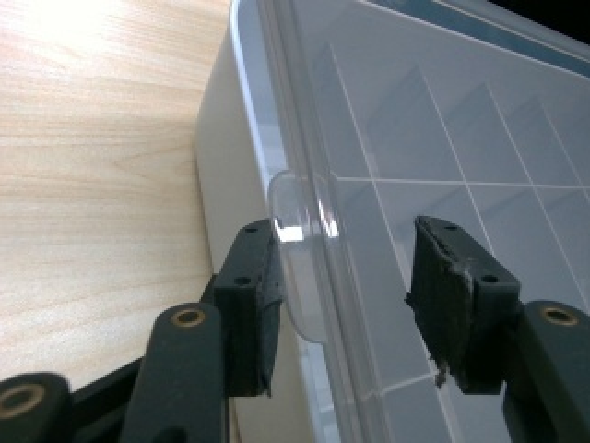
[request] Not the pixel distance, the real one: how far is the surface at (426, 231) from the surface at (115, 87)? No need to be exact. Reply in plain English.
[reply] 0.17 metres
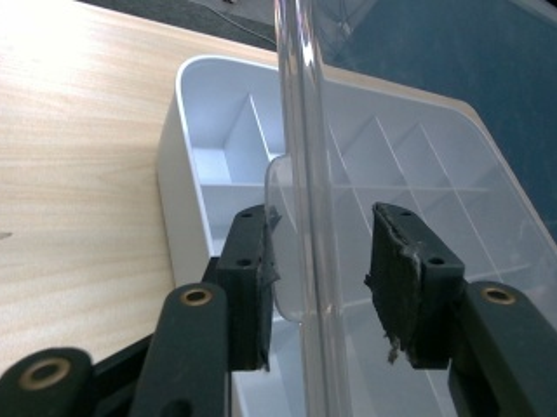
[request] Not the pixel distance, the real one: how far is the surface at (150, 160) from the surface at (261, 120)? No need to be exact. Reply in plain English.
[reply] 0.08 metres
